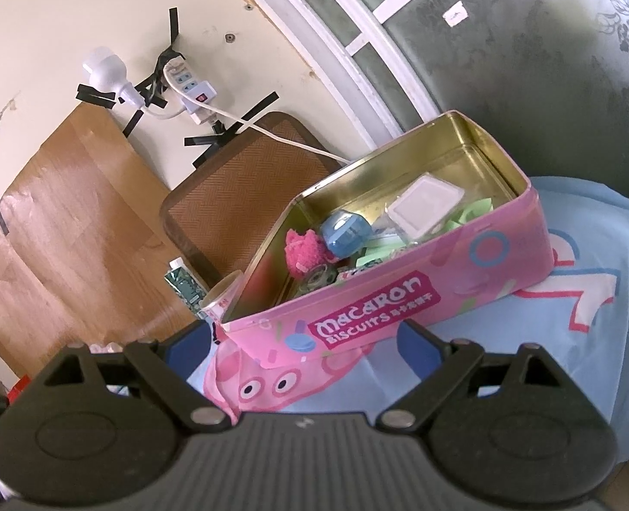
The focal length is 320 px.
more remote of pixel [471, 182] and pixel [149, 175]:
pixel [149, 175]
distance camera to pixel [142, 173]:
0.594 m
more distant of pixel [534, 310] / pixel [57, 289]:
pixel [57, 289]
